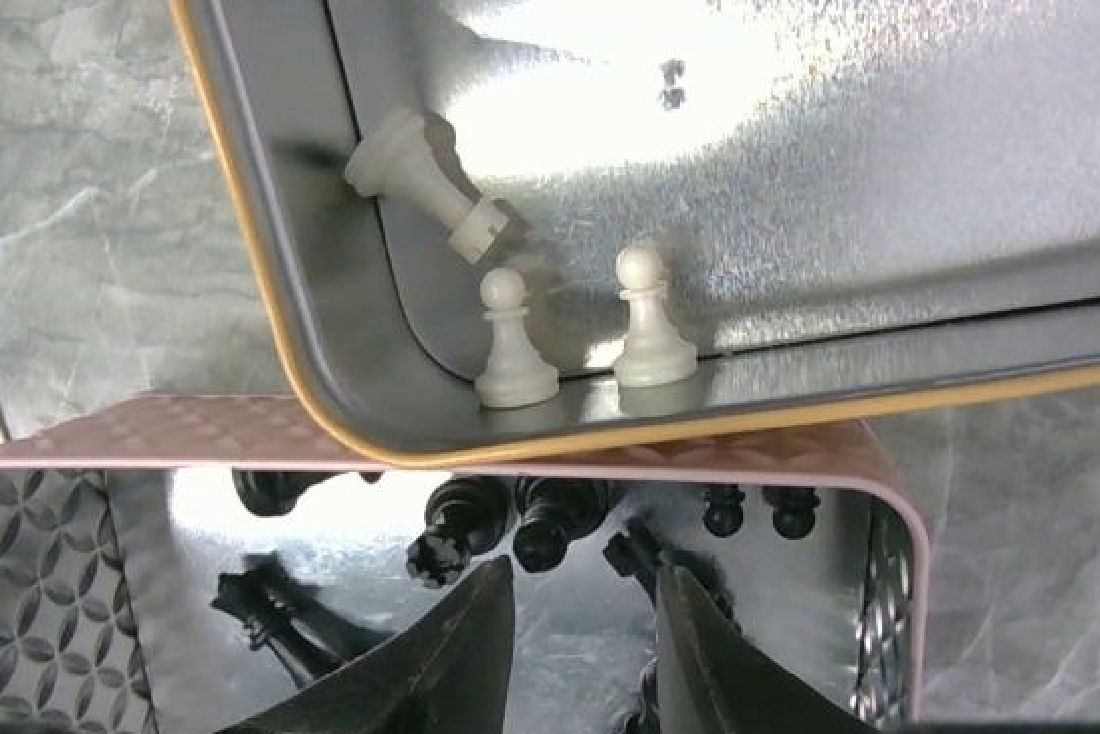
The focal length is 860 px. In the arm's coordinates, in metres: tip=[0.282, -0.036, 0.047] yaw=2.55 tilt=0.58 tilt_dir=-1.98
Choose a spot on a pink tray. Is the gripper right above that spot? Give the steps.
Pink tray: at (215, 423)
Spot straight below the gripper: (606, 514)
Offset right in the picture ≈ -0.070 m
Offset up in the picture ≈ 0.024 m
Picture right, in the arm's axes = (cos(yaw), sin(yaw)) = (cos(2.55), sin(2.55)) = (-0.830, 0.558)
Picture up, in the arm's axes = (-sin(yaw), cos(yaw)) = (-0.558, -0.830)
Move = offset right × picture right + offset up × picture up = -0.070 × (-0.830, 0.558) + 0.024 × (-0.558, -0.830) = (0.045, -0.059) m
Goal = tip + move = (0.282, -0.036) + (0.045, -0.059) = (0.327, -0.095) m
Distance to move = √(0.045² + (-0.059)²) = 0.074 m
Lined up (within 0.02 m)? 0.074 ≥ 0.02, so no
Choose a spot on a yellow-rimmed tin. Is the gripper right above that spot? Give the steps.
Yellow-rimmed tin: at (948, 159)
Spot straight below the gripper: (606, 514)
Offset right in the picture ≈ 0.062 m
Offset up in the picture ≈ 0.069 m
Picture right, in the arm's axes = (cos(yaw), sin(yaw)) = (cos(2.55), sin(2.55)) = (-0.830, 0.558)
Picture up, in the arm's axes = (-sin(yaw), cos(yaw)) = (-0.558, -0.830)
Move = offset right × picture right + offset up × picture up = 0.062 × (-0.830, 0.558) + 0.069 × (-0.558, -0.830) = (-0.090, -0.023) m
Goal = tip + move = (0.282, -0.036) + (-0.090, -0.023) = (0.192, -0.059) m
Distance to move = √((-0.090)² + (-0.023)²) = 0.093 m
Lined up (within 0.02 m)? 0.093 ≥ 0.02, so no
